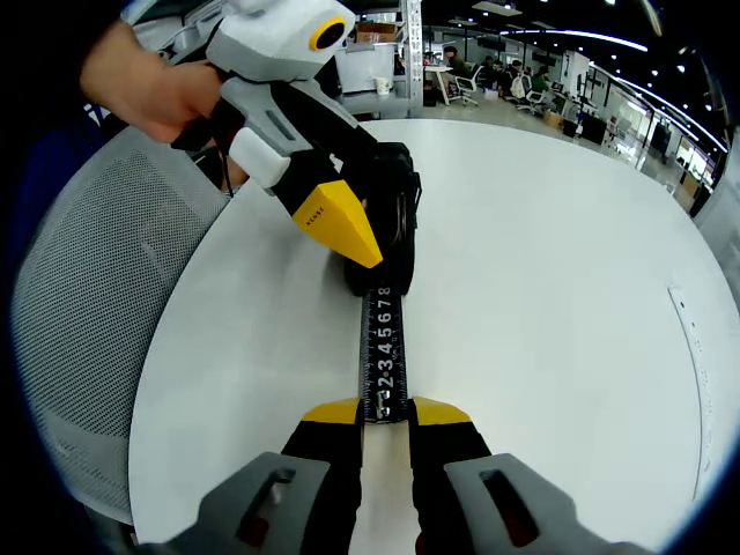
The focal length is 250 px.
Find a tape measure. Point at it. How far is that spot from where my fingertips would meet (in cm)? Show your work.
Where the fingertips would meet: pixel (386, 395), depth ≈ 12.5 cm
Tape measure: pixel (382, 335), depth ≈ 13.2 cm
Forward = object depth - fingertip depth = 13.2 - 12.5 = 0.7 cm
Right of the fingertips ≈ -0.2 cm
Down from the fingertips ≈ -3.3 cm
Total distance = sqrt(forward^2 + right^2 + down^2) = sqrt(0.7^2 + (-0.2)^2 + (-3.3)^2) = 3.4 cm
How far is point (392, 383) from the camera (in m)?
0.115
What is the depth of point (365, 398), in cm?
11.0
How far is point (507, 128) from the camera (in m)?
0.394
